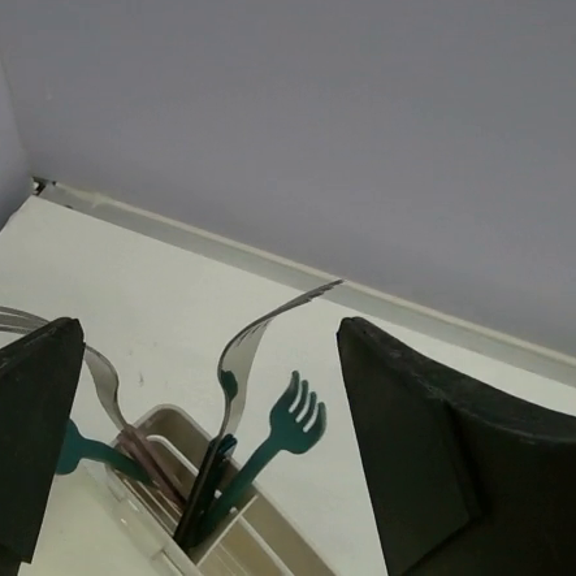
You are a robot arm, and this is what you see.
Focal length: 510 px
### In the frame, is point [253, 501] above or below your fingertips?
below

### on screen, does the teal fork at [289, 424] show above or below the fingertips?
below

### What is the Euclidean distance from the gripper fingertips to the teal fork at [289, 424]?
roughly 7.8 centimetres

